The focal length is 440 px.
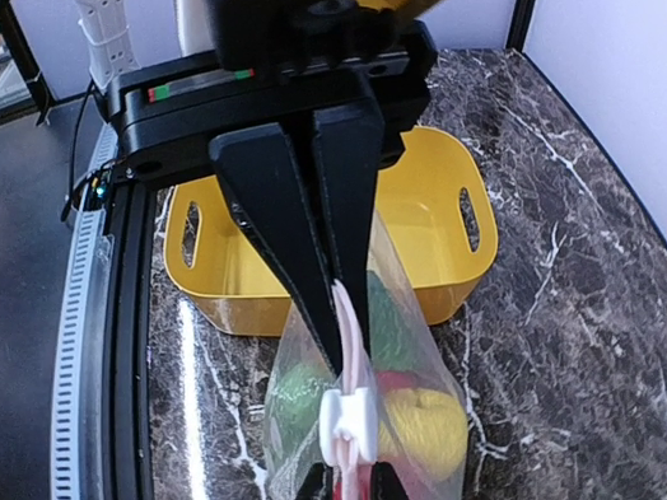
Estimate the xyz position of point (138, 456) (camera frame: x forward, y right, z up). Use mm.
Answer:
(386, -204, -211)

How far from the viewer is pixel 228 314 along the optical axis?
393 mm

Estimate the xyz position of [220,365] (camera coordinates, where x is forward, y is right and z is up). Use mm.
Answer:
(441, -120, -122)

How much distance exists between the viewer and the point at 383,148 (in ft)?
0.53

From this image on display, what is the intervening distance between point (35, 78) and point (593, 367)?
1044 millimetres

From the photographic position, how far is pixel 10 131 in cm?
71.7

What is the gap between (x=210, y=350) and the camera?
451mm

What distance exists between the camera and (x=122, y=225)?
1.817ft

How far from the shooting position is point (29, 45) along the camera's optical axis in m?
0.64

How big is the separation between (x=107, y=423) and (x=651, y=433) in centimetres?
59.9

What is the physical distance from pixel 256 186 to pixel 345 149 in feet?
0.08

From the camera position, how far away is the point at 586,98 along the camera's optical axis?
26.34 inches

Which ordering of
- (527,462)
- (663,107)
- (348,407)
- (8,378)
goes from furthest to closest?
(663,107)
(8,378)
(527,462)
(348,407)

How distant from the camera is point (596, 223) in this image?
1.758 feet

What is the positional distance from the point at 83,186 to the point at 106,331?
0.27 metres

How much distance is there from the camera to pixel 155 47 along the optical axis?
0.74 metres

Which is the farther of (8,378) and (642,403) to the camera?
(8,378)

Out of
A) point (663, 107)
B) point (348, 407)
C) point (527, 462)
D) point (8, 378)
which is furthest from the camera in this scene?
point (663, 107)

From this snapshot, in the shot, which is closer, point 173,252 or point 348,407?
point 348,407

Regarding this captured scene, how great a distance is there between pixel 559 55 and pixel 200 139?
848 mm

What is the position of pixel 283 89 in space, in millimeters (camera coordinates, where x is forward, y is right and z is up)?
(110, -14, 43)

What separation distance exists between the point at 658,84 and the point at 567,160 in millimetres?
197
